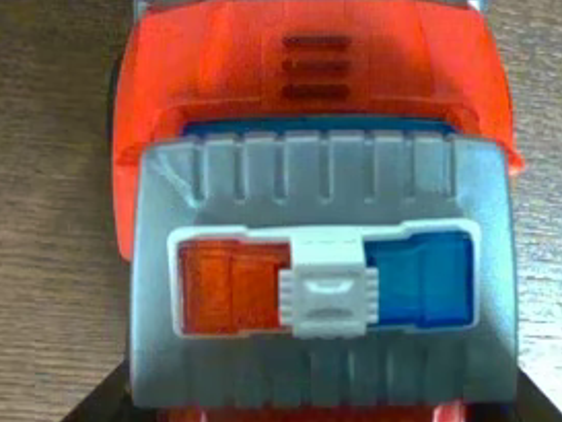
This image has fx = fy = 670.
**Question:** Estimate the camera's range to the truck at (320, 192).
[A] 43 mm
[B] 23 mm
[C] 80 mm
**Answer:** C

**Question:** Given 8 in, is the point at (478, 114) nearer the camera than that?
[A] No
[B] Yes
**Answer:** B

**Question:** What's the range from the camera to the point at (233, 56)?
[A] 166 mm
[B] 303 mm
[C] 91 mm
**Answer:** C

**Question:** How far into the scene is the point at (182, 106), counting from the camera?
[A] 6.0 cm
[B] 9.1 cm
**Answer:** B

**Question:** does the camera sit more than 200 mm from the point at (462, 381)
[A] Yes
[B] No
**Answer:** B

